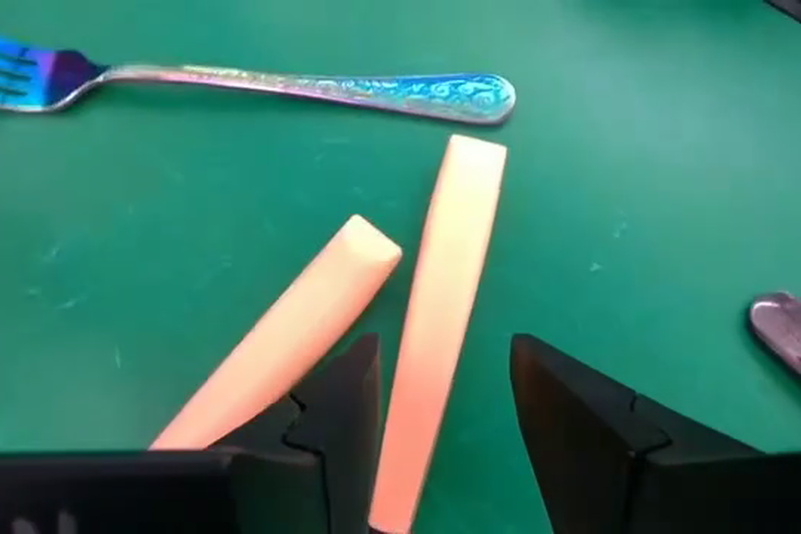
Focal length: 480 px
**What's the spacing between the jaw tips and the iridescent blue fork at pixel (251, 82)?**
Roughly 4.4 inches.

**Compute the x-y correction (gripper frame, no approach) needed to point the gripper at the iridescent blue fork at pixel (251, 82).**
Left 2.4 inches; up 2.4 inches.

